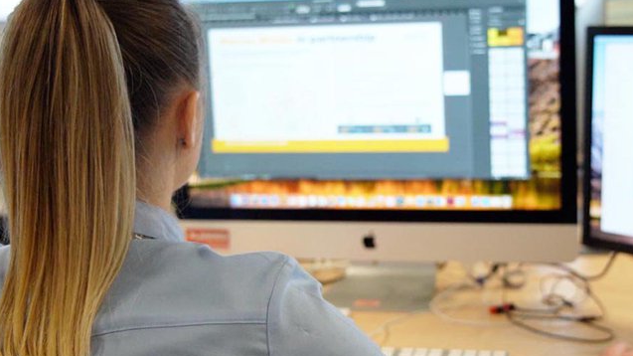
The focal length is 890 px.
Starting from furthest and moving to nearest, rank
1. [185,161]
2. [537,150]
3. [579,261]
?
1. [579,261]
2. [537,150]
3. [185,161]

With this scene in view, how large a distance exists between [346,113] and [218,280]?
73cm

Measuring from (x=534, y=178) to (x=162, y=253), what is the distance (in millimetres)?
780

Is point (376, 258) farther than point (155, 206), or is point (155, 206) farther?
point (376, 258)

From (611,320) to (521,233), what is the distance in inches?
7.6

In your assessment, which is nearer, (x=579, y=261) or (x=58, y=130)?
(x=58, y=130)

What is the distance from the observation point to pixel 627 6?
5.84 feet

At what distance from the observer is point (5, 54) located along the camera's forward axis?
0.82 m

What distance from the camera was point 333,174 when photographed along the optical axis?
4.89 ft

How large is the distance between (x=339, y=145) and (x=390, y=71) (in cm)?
15

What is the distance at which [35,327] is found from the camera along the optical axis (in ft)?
2.55

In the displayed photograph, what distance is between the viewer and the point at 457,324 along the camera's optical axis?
1.39 m

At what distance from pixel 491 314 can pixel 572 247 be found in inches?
6.7

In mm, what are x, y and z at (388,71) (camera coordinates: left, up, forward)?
(-115, 172, 1431)

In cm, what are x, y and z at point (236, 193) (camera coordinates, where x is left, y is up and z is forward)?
(14, -3, 155)

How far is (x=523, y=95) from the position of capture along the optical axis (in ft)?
4.54

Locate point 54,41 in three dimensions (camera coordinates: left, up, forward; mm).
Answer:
(233, 121, 791)

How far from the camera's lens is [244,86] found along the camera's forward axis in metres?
1.50

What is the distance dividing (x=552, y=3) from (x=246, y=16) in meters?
0.50

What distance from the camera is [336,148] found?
1474 mm

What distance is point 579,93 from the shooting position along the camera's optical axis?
1.93m

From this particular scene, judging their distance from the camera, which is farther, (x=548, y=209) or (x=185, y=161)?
(x=548, y=209)

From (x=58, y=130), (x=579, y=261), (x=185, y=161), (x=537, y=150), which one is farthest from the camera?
(x=579, y=261)
